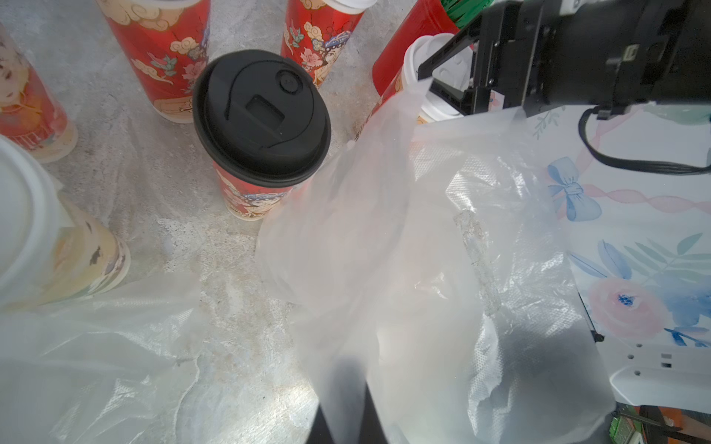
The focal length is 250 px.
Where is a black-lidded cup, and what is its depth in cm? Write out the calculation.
Location: (260, 113)
Opposite edges: (206, 151), (324, 103)
Size in the image = √((324 - 206)² + (151 - 103)²) = 127 px
Real size ≈ 8.0 cm
Depth = focal length · real size / size in the image = 250 · 8.0 / 127 = 15.7 cm
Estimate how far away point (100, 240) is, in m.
0.179
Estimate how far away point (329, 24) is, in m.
0.251
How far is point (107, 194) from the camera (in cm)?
25.2
